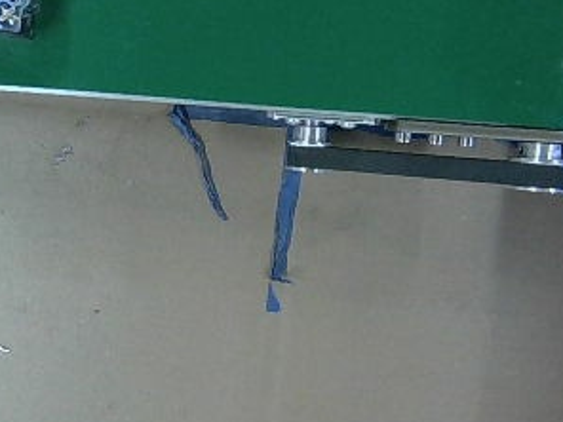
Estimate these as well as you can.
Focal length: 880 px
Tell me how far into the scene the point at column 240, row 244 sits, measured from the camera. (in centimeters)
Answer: around 46.0cm
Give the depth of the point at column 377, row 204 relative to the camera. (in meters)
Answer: around 0.465m
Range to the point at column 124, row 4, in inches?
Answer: around 14.6in
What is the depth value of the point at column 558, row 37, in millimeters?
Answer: around 394mm
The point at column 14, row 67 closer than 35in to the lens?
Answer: yes
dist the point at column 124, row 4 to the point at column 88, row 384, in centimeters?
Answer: around 20.3cm
